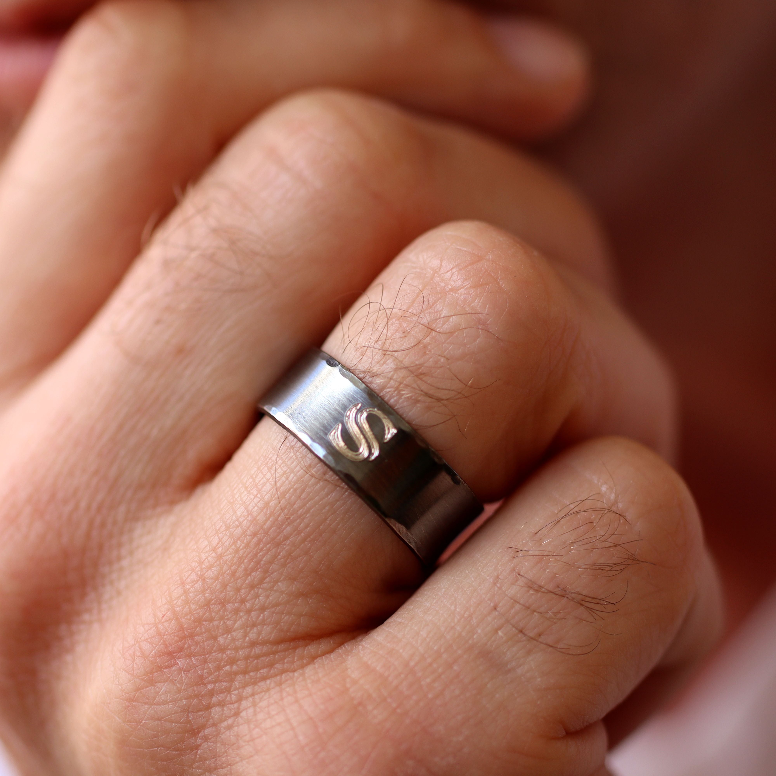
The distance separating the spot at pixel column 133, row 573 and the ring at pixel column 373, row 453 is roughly 27 millimetres.
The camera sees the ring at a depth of 91 millimetres.
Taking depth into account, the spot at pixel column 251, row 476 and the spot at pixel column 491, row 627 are 25 millimetres apart.
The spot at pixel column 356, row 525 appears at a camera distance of 93 millimetres.
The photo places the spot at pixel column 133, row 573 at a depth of 101 millimetres.
